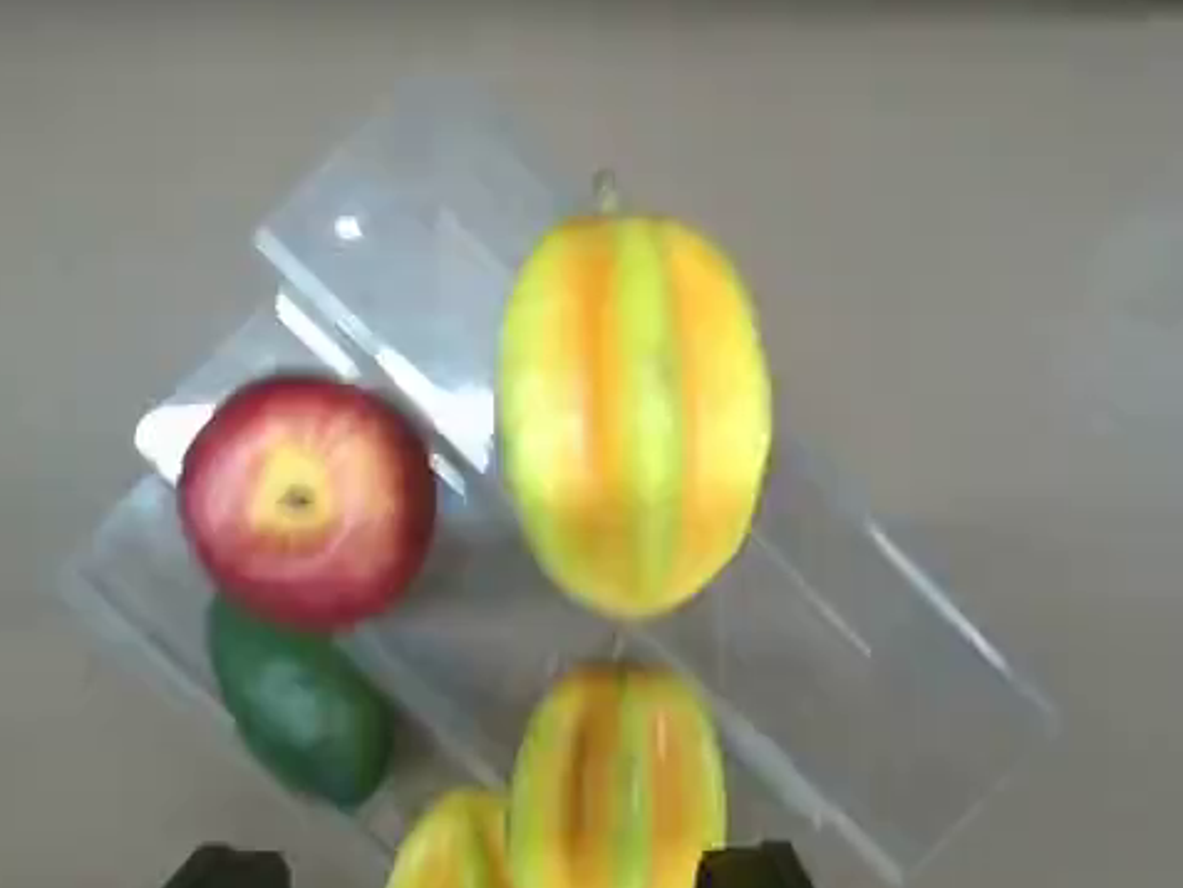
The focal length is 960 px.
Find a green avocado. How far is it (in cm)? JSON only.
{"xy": [308, 713], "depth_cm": 35.6}
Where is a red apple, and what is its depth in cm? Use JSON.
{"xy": [308, 497], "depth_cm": 27.6}
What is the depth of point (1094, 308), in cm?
44.6
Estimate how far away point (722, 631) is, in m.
0.450
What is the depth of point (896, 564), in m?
0.452
